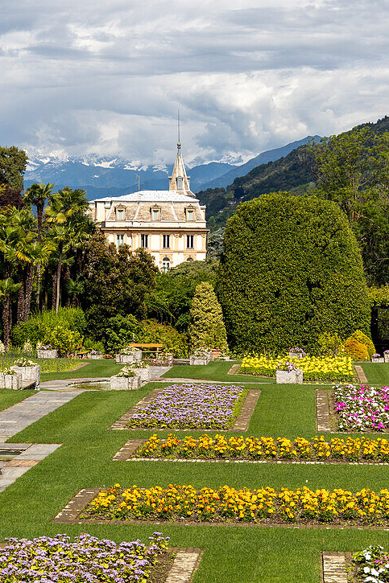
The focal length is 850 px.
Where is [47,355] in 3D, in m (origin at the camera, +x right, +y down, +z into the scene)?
(-6.56, 2.84, 38.04)

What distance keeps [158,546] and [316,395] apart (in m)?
13.6

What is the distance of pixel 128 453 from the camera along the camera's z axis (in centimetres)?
1961

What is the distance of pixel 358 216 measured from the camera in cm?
6020

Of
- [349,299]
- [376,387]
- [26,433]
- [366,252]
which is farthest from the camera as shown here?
[366,252]

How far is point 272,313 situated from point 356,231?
54.3ft

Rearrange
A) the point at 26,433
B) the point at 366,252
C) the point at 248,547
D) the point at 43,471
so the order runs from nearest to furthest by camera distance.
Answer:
the point at 248,547 < the point at 43,471 < the point at 26,433 < the point at 366,252

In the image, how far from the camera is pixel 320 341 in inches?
1661

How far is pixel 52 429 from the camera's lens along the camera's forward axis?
2202cm

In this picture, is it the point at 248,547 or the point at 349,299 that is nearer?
the point at 248,547

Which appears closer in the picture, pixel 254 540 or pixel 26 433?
pixel 254 540

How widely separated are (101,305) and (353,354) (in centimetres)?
1487

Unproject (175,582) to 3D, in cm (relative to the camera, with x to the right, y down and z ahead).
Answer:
(-28, 403, 1210)

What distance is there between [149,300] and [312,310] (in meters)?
12.4

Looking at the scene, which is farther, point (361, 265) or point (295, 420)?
point (361, 265)

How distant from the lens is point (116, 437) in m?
21.1

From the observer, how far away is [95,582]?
11698 millimetres

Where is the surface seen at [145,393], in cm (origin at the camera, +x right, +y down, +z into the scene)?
(-152, 314, 2640)

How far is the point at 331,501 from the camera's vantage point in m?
14.8

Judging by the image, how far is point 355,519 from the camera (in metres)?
14.9

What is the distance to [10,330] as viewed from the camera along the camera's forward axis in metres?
44.7

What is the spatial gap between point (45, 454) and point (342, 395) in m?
9.22

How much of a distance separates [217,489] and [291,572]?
4.14 metres
